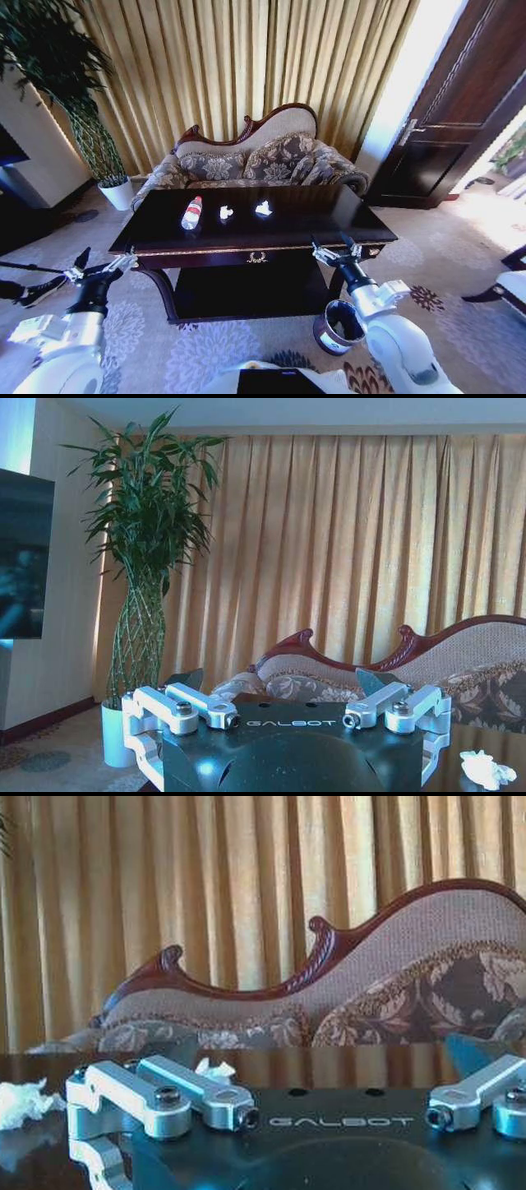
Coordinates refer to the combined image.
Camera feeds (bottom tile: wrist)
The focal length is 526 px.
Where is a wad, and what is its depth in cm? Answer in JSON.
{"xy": [20, 1101], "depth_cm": 52.2}
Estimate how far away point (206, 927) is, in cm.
254.7
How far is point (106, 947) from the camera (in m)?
2.608
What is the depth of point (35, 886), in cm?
262.3
